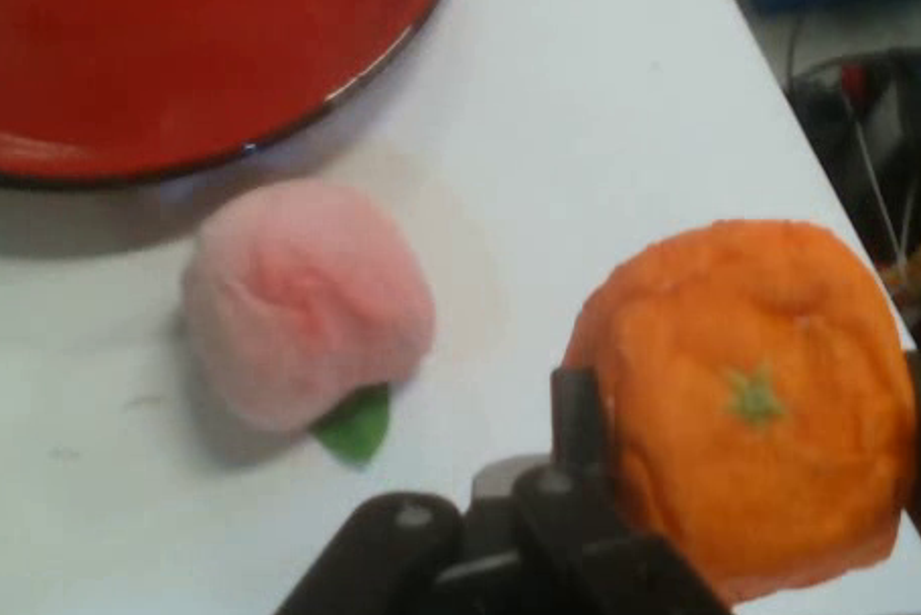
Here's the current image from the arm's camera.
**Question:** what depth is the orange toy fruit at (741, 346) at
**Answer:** Approx. 0.167 m

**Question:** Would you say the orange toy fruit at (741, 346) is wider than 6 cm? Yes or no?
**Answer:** No

